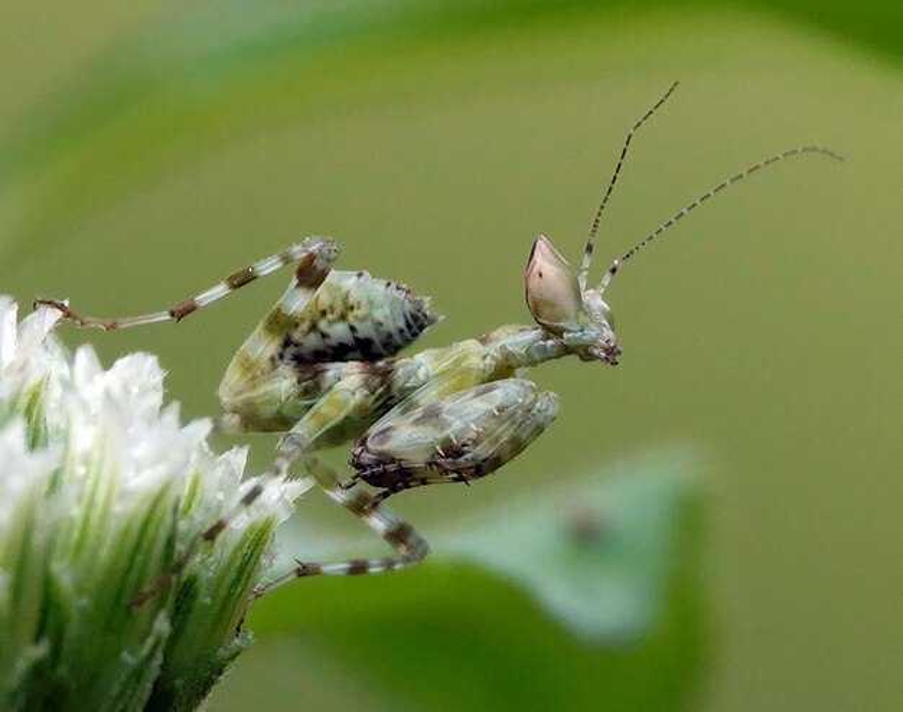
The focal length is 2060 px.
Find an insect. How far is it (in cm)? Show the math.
Pixel: (394, 394)
Edges: (134, 601), (838, 157)
Size in the image = sqrt((838 - 134)^2 + (601 - 157)^2) = 832 px
Physical size: about 2.4 cm
Depth = focal length * physical size / size in the image = 2060 * 2.4 / 832 = 5.9 cm
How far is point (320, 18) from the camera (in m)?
0.06
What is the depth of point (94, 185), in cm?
5.8
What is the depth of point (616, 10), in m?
0.05
